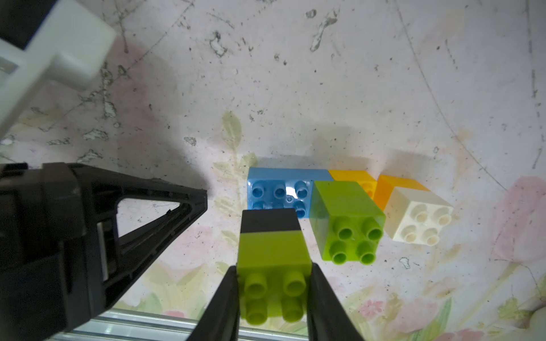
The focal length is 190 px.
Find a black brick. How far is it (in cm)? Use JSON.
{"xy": [269, 219], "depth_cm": 10.7}
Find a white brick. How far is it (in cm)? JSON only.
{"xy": [417, 212], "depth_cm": 12.6}
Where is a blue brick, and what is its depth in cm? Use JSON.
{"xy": [277, 189], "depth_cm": 13.9}
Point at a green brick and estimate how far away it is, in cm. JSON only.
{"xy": [273, 250], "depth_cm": 8.8}
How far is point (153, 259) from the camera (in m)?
0.125
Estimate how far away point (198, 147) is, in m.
0.148
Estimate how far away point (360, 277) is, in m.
0.205
